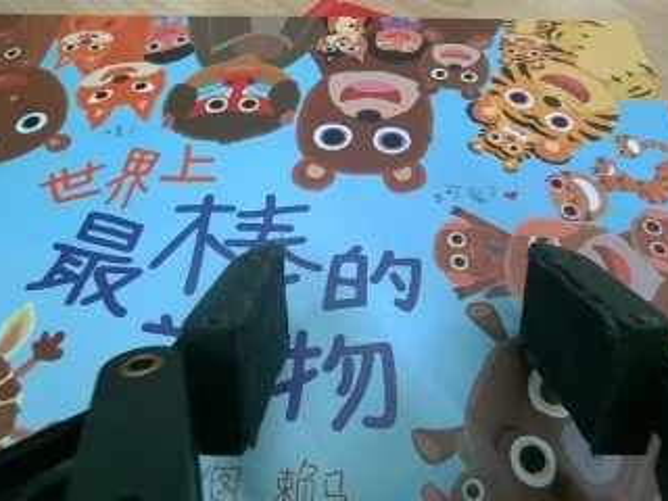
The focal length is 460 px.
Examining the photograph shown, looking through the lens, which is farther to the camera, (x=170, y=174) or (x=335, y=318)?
(x=170, y=174)

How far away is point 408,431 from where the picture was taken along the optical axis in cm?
9.6

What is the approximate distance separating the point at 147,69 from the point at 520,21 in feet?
0.454

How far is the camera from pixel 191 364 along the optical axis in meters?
0.069

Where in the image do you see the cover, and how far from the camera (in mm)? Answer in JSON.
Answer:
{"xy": [241, 134], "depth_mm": 145}

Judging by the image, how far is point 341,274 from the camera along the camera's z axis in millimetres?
117

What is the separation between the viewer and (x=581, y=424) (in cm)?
7.0

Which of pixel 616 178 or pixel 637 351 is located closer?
pixel 637 351

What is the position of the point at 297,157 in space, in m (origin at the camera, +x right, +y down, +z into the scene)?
(-0.011, -0.028, 0.138)

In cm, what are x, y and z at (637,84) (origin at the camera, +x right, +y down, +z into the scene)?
(10.3, -5.6, 14.5)

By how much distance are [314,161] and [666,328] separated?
101 millimetres

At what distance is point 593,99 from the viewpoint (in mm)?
143

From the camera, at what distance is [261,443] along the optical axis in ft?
0.319

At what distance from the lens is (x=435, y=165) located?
0.435 feet

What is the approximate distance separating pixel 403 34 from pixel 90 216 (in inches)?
4.82

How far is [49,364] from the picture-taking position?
4.36 inches

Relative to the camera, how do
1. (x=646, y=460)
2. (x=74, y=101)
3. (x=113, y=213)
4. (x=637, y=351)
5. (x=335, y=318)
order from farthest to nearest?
(x=74, y=101) → (x=113, y=213) → (x=335, y=318) → (x=646, y=460) → (x=637, y=351)

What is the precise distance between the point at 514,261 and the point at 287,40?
116 mm
